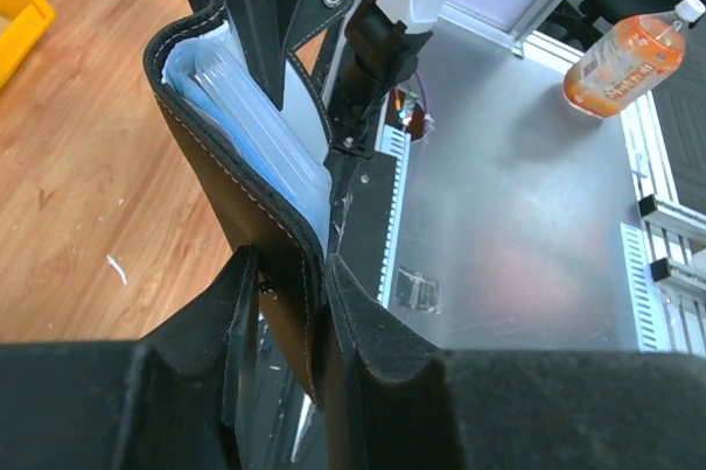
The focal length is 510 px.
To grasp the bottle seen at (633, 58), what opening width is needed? about 10.6cm
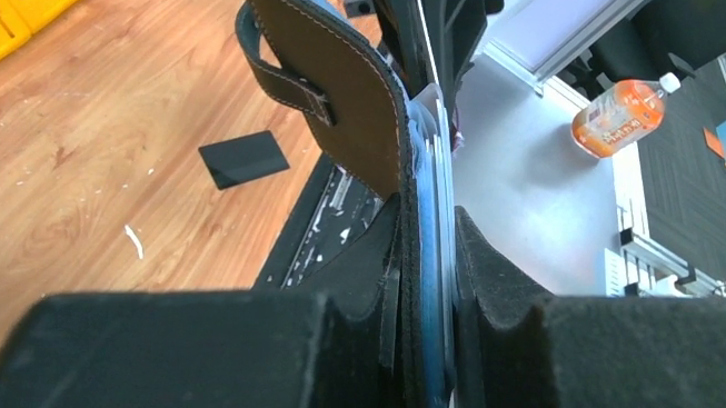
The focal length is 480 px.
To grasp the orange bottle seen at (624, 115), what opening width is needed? about 10.4cm
